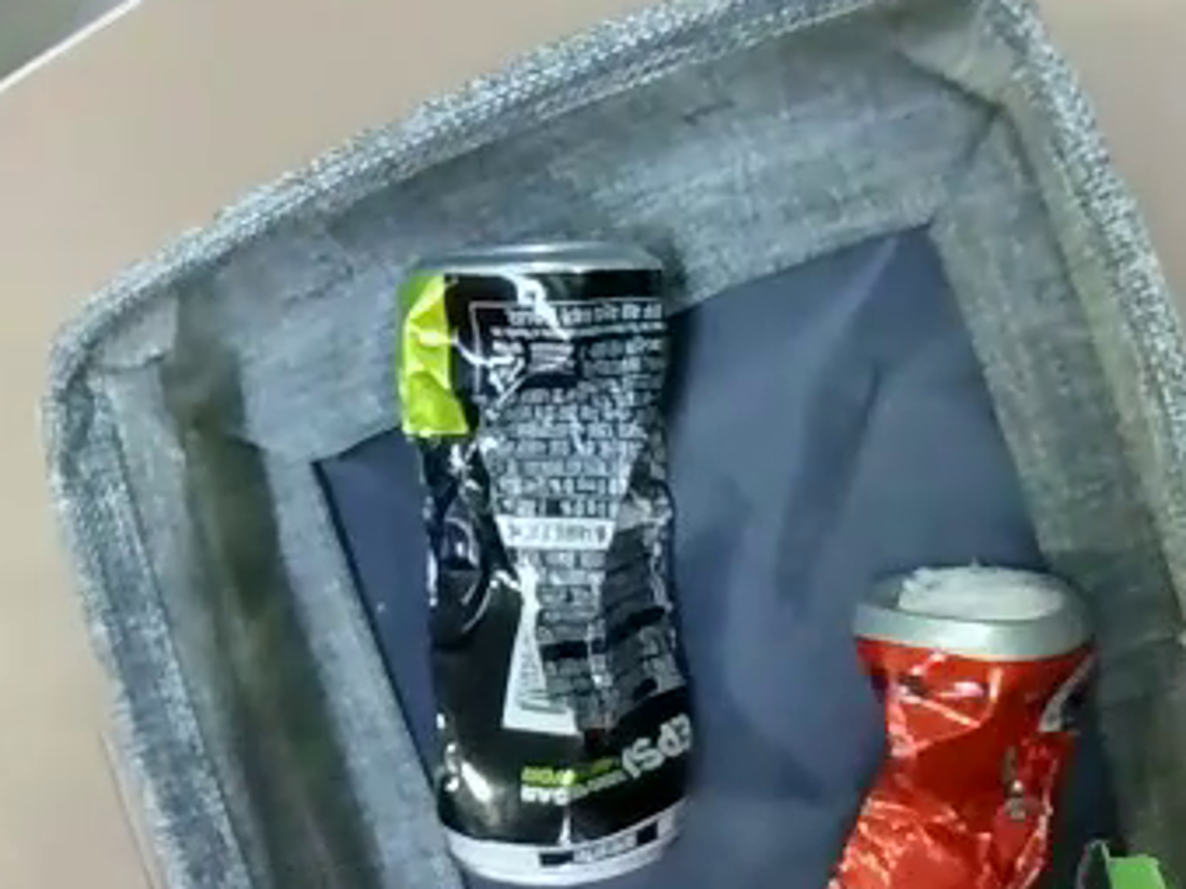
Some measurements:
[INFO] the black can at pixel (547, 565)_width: 5 centimeters
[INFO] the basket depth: 28 centimeters
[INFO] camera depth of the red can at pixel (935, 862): 24 centimeters
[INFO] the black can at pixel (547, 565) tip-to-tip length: 13 centimeters
